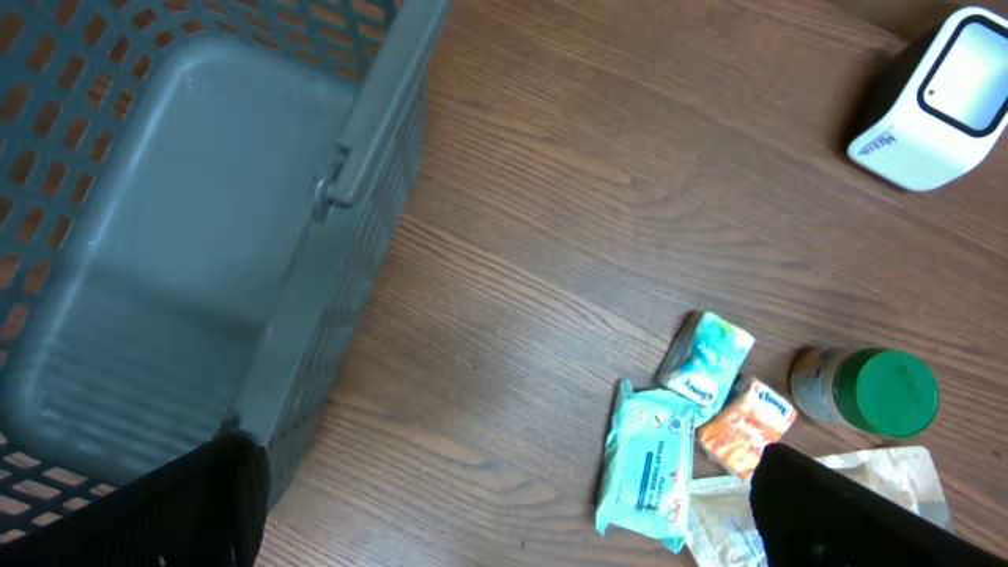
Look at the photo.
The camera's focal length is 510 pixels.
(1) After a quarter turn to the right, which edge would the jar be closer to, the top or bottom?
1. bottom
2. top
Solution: 1
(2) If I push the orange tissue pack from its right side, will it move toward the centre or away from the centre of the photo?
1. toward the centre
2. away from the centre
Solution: 1
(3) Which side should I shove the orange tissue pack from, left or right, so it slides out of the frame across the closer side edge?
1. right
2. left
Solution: 2
